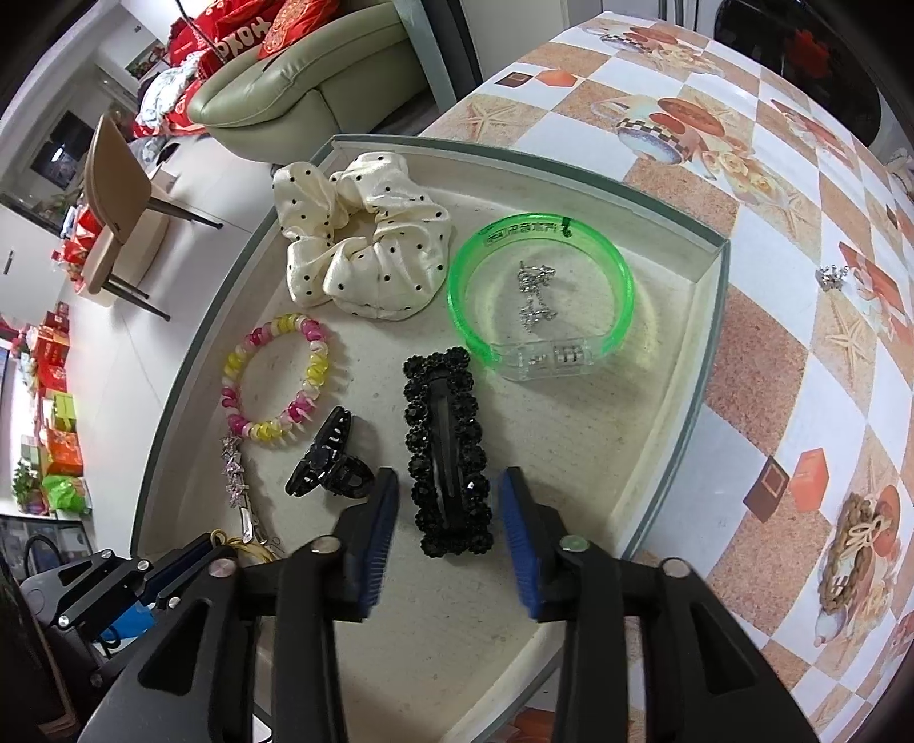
Operator: Camera-frame coordinates of the black beaded hair clip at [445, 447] (x right, y down, z forward), in millimetres?
Robot: (-1, 21, 129)
